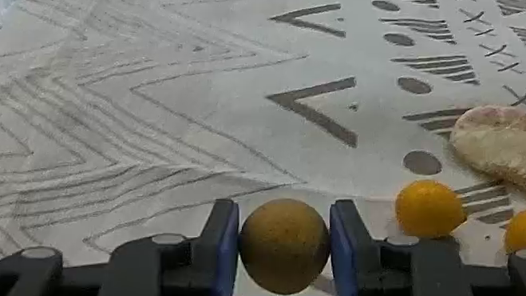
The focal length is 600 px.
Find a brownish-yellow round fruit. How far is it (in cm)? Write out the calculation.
Position in the image: (282, 237)
Edge pixels: (284, 199), (284, 294)
Apparent size = 294 - 199 = 95 px
Actual size ~ 2.2 cm
Depth = focal length * actual size / apparent size = 600 * 2.2 / 95 = 13.9 cm
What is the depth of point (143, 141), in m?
0.248
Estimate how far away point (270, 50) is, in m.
0.316
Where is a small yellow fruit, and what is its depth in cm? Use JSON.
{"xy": [428, 208], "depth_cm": 22.2}
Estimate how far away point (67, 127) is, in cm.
24.7
